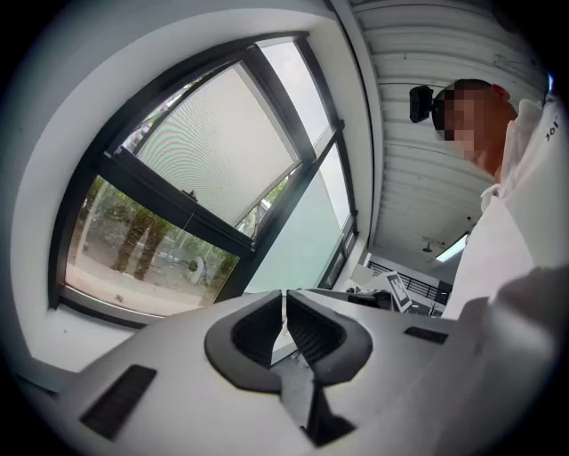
Please tell me whether the surface at (308, 215) or the surface at (236, 232) is farther from the camera. Answer in a sentence.
The surface at (308, 215) is further away.

Determine whether the surface at (394, 166) is positioned at a distance of less than 300 cm from the camera. (yes/no)
Yes.

I want to know how far the surface at (280, 205) is from the camera. (Unit: centimeters) Tell me briefly.
Estimated at 87.1 cm.

Say the depth of the surface at (272, 115). (Unit: centimeters) Answer in a sentence.
The depth is 71.4 cm.

